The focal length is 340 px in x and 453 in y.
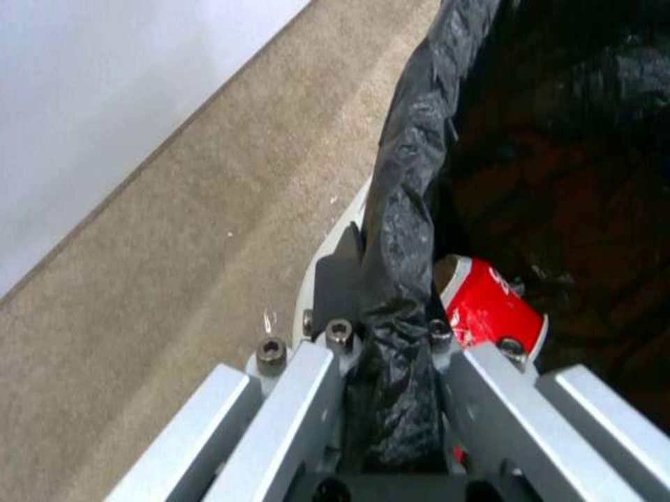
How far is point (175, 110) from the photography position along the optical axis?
1.385ft

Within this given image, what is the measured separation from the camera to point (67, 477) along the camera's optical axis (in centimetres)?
30.8

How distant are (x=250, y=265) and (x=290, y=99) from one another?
213mm

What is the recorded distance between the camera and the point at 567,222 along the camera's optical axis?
0.218 meters

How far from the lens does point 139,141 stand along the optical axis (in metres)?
0.396

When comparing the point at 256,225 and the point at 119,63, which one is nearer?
the point at 119,63

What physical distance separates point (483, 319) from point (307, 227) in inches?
10.43

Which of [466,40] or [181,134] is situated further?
[181,134]

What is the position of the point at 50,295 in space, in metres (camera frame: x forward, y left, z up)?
(0.351, 0.295, -0.036)

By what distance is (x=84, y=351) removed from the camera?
0.343 meters

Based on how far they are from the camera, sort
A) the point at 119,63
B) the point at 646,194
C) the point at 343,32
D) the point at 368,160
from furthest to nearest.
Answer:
the point at 343,32
the point at 368,160
the point at 119,63
the point at 646,194

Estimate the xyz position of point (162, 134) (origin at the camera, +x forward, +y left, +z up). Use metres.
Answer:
(0.423, 0.215, 0.107)

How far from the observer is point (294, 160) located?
48.1cm

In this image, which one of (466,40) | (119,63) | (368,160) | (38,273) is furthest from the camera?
(368,160)

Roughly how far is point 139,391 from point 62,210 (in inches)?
6.31

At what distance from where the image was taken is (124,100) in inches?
13.60

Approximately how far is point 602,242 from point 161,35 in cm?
39.8

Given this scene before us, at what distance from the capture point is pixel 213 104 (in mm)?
478

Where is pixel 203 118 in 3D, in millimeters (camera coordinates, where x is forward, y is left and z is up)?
(466, 180, 134)

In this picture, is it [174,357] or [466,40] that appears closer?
[466,40]

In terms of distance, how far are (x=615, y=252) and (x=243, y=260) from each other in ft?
1.151

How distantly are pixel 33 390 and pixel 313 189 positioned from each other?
341 millimetres

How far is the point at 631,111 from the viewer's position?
17.6 centimetres
